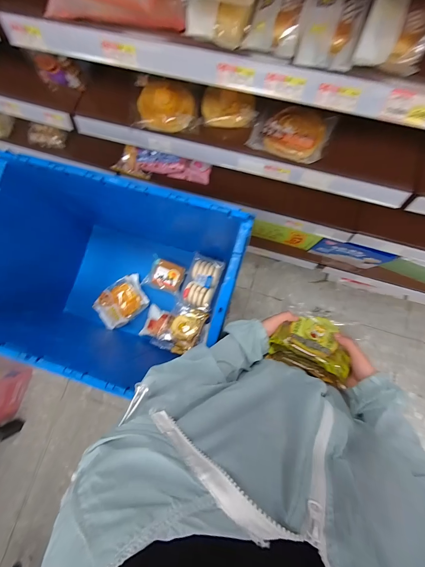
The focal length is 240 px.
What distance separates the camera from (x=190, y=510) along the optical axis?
0.16m

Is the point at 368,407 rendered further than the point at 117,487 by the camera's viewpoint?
Yes

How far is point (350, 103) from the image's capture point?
1.264 ft

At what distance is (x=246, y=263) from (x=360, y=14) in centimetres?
106.0

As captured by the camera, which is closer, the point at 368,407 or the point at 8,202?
the point at 368,407

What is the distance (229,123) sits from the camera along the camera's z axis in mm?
602

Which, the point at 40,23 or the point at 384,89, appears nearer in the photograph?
the point at 384,89

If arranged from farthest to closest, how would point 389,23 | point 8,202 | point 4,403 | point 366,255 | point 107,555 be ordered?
point 4,403, point 366,255, point 8,202, point 389,23, point 107,555

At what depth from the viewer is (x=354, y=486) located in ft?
0.66

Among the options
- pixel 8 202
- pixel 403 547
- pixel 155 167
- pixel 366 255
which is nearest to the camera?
pixel 403 547

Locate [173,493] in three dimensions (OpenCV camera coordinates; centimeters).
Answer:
(-2.7, 14.3, 16.4)

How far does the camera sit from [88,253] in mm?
885

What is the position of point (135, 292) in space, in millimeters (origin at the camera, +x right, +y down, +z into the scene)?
(-262, 30, 809)

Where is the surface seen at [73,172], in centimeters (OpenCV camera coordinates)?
(-30.8, -24.5, 52.7)

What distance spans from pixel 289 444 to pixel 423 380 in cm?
154.0

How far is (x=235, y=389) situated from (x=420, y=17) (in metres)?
0.56

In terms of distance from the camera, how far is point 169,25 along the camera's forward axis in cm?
36.0

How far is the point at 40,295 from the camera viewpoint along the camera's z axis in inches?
30.76

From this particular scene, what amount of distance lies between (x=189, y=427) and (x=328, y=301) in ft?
4.09

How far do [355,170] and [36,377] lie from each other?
1.74m

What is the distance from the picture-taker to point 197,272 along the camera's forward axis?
2.534ft

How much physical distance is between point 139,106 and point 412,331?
1591 millimetres

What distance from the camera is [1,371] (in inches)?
48.79
